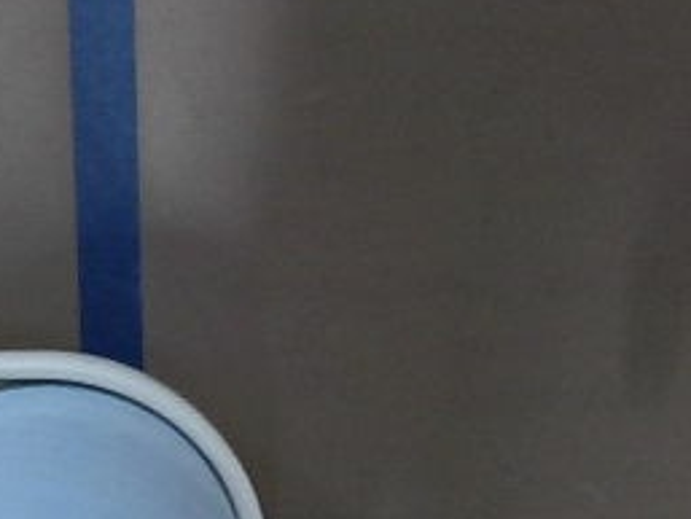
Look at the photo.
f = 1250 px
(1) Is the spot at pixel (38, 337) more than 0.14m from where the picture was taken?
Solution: yes
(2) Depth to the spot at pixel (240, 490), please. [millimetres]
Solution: 195mm from the camera.
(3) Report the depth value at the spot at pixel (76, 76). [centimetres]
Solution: Looks like 18.8cm.
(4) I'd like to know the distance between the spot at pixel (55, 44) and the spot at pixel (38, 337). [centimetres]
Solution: That's roughly 4.6cm.
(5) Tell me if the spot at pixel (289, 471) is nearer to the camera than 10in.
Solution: yes
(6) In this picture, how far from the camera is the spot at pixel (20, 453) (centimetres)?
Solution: 15.1cm or so.
